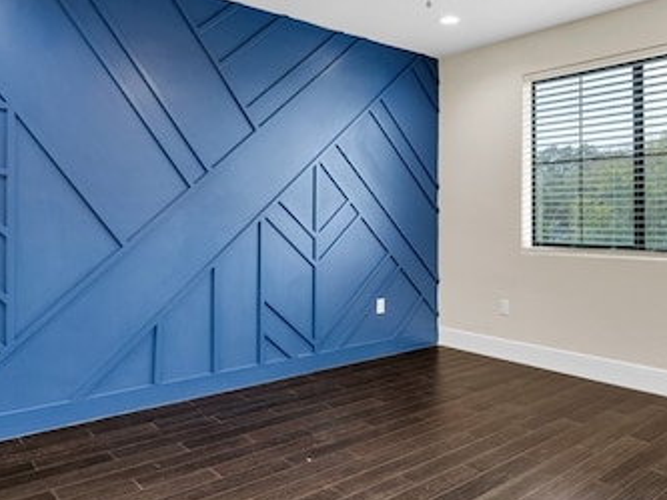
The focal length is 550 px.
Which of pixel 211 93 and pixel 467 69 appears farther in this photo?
pixel 467 69

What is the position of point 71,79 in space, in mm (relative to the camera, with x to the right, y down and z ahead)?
(-1460, -983, 3259)

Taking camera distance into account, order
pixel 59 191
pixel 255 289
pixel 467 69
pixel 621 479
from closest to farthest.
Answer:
pixel 621 479 → pixel 59 191 → pixel 255 289 → pixel 467 69

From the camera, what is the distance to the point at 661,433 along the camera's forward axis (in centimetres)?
287

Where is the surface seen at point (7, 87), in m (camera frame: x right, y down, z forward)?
(-1.70, -0.88, 3.09)

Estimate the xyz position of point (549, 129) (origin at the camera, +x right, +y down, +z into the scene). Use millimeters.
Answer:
(1788, -998, 4264)

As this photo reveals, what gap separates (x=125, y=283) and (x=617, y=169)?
3.45 meters

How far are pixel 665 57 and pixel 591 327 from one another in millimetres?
1983

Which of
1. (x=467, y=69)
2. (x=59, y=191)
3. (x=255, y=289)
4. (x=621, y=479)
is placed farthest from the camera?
(x=467, y=69)

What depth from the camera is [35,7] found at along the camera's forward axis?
3.15 meters

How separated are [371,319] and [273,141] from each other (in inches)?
66.7

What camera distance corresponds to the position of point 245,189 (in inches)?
154

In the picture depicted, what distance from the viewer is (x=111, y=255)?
343cm

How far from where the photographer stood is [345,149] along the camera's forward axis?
442cm

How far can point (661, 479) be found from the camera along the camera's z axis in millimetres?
2379

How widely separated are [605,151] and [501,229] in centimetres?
106

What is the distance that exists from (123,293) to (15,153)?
96cm

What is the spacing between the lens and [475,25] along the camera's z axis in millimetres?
4012

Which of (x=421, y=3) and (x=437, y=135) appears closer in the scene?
(x=421, y=3)

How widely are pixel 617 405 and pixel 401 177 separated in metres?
2.50

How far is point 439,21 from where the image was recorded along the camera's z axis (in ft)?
13.0

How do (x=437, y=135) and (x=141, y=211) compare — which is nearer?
(x=141, y=211)

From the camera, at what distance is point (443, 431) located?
304 centimetres
